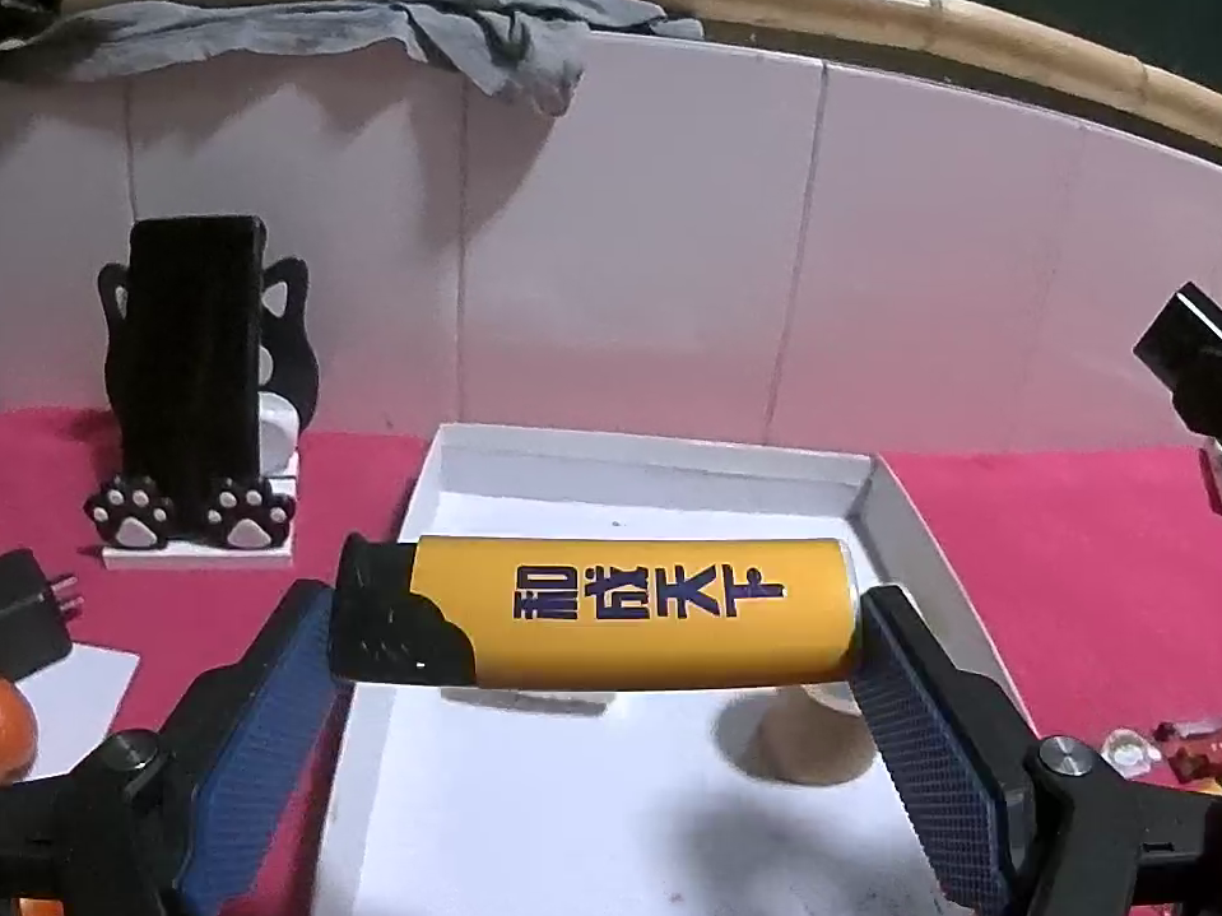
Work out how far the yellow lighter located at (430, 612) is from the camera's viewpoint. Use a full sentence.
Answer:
The yellow lighter located at (430, 612) appears at a camera distance of 10.6 centimeters.
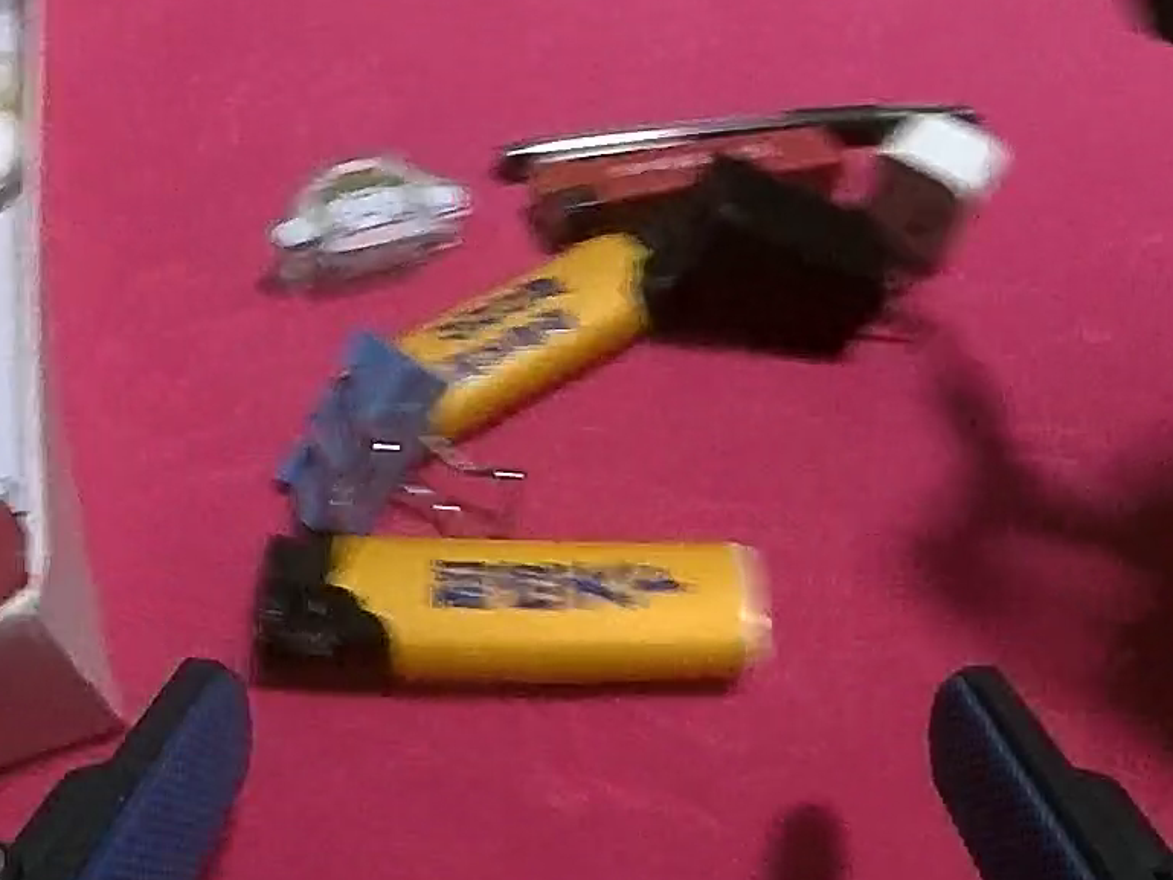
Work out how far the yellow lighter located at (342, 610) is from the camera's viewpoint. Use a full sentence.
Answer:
The yellow lighter located at (342, 610) appears at a camera distance of 13.8 centimeters.
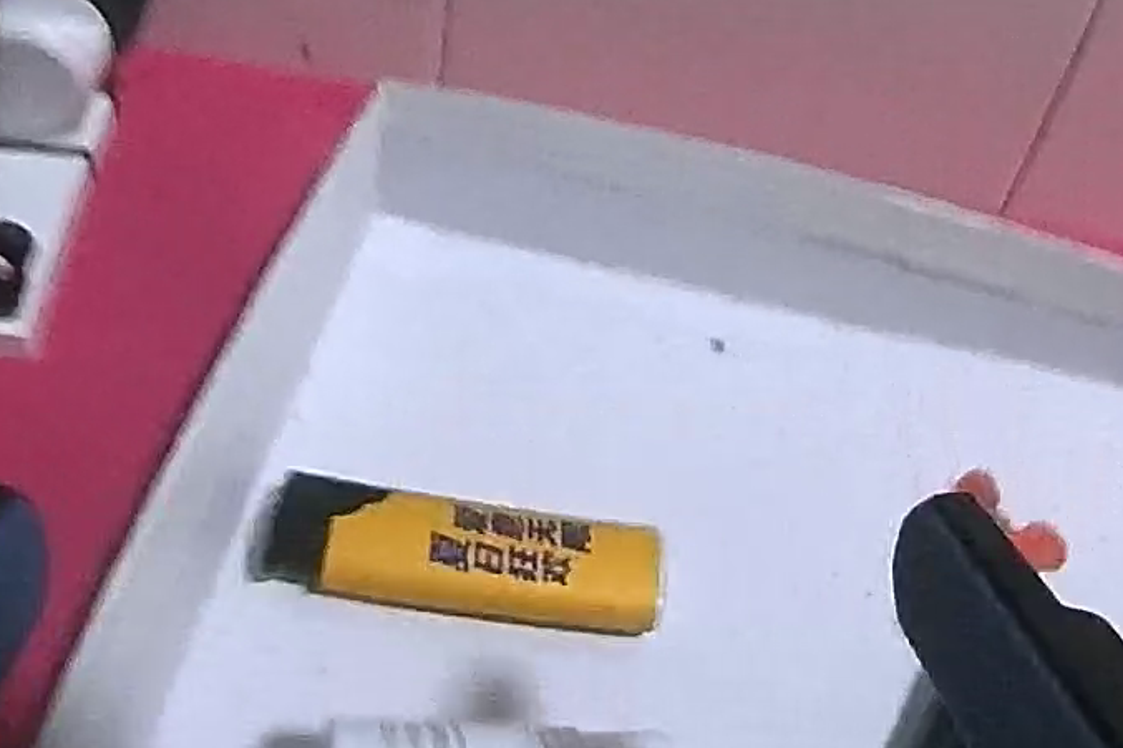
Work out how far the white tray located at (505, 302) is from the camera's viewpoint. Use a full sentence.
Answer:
The white tray located at (505, 302) appears at a camera distance of 25.5 centimeters.
